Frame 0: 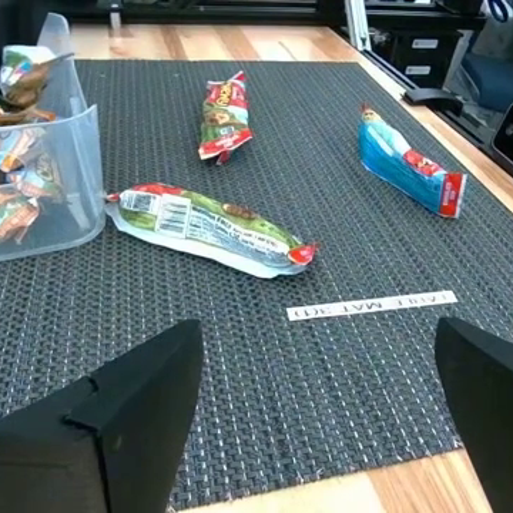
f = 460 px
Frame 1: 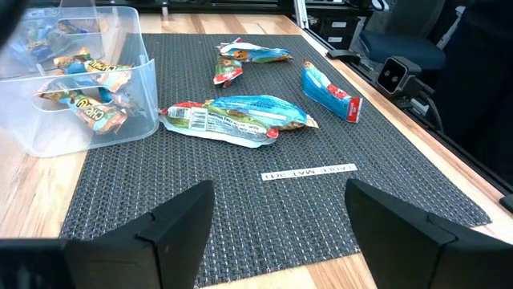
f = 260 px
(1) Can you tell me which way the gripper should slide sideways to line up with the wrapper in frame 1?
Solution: Right
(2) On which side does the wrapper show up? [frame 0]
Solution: Left
